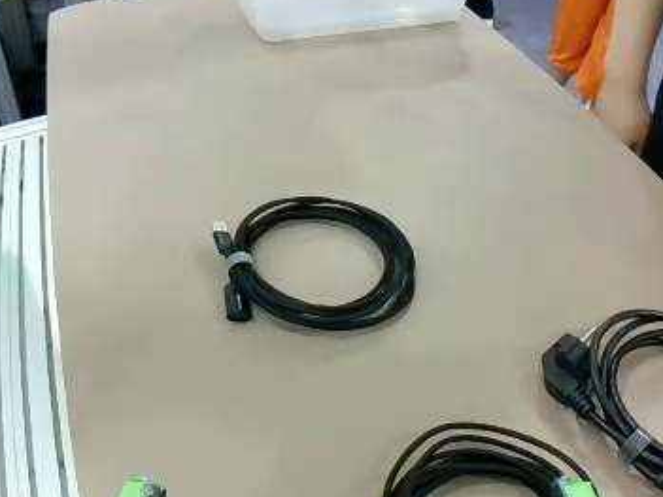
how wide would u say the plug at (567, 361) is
3.3cm
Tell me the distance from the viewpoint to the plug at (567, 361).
46.0cm
